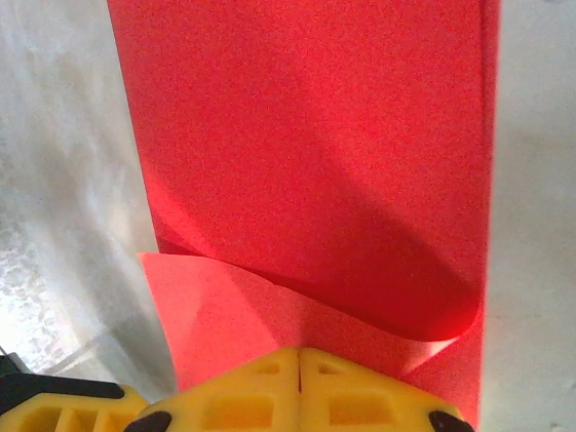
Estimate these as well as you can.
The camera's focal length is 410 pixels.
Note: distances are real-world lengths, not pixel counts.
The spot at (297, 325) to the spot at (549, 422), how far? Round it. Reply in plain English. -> The actual distance between the spot at (297, 325) and the spot at (549, 422) is close to 0.05m.
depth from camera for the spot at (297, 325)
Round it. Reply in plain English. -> Looking through the camera, the spot at (297, 325) is about 0.09m away.
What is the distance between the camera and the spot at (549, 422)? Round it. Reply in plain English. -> The distance from the camera to the spot at (549, 422) is 0.06m.
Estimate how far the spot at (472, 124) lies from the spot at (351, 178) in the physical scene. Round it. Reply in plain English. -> A string stretched from the spot at (351, 178) to the spot at (472, 124) would measure 0.02m.
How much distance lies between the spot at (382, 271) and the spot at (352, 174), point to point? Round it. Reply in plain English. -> distance from the spot at (382, 271) to the spot at (352, 174) is roughly 0.02m
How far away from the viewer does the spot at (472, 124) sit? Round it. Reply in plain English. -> The depth at the spot at (472, 124) is 0.06m.
